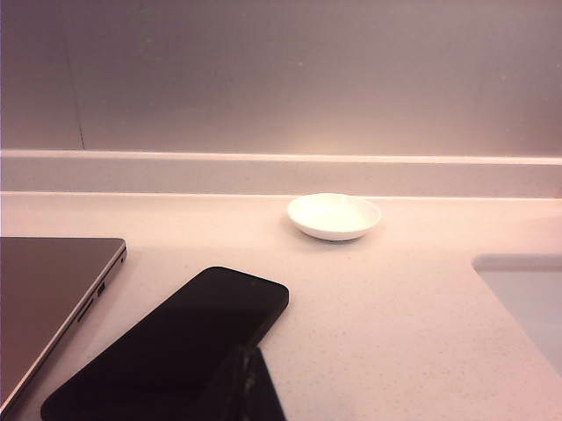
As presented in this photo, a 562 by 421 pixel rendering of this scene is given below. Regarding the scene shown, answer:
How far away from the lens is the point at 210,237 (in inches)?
16.66

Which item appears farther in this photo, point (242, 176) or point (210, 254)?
point (242, 176)

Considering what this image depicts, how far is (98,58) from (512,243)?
51.4cm

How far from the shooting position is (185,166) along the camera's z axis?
20.37 inches

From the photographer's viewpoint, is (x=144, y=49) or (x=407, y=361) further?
(x=144, y=49)

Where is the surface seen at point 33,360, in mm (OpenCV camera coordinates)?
(-145, 87, 230)

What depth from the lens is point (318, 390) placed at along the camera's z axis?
24.3 centimetres

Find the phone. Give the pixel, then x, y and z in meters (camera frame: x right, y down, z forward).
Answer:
(176,346), at (-0.071, 0.089, 0.259)

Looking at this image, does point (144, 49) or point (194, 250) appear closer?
point (194, 250)

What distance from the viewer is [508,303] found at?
0.332m

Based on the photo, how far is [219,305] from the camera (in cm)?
30.0

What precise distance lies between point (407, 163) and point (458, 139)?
78 mm

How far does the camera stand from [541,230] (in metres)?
0.462

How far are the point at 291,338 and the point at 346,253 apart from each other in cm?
13.4

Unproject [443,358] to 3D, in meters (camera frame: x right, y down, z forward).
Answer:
(0.106, 0.101, 0.271)

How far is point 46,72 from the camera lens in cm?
48.1

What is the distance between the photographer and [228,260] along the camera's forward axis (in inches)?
14.98

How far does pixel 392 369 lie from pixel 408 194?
0.318 meters
